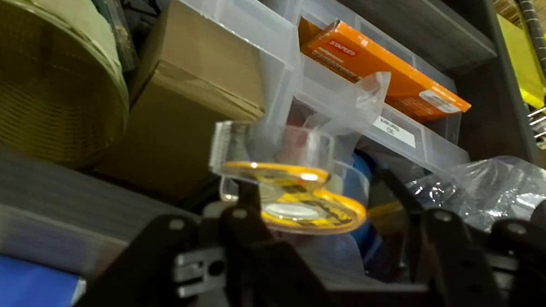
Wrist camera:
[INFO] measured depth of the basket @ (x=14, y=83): 0.379 m.
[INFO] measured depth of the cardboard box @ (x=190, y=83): 0.317 m.
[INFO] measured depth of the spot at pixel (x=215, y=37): 0.365 m.
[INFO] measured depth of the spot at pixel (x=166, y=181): 0.411 m.
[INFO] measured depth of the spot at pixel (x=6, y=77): 0.371 m.
